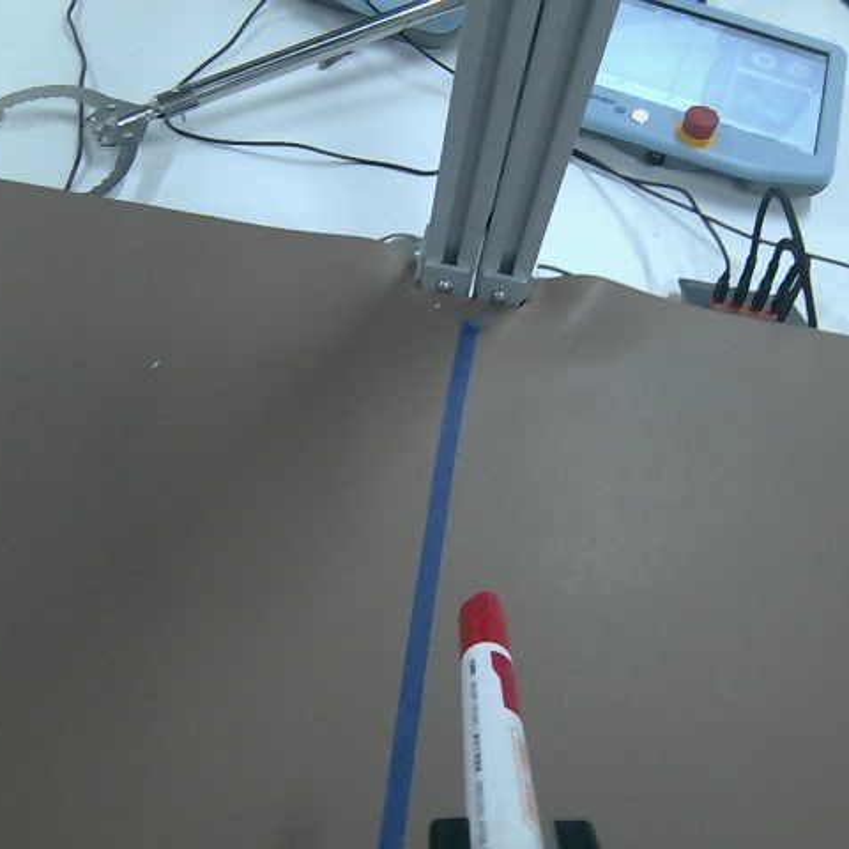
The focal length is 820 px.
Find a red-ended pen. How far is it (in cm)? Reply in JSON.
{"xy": [503, 818], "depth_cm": 16.3}
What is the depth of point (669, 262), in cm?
67.7
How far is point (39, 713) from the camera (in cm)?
34.2
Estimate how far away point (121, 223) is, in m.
0.484
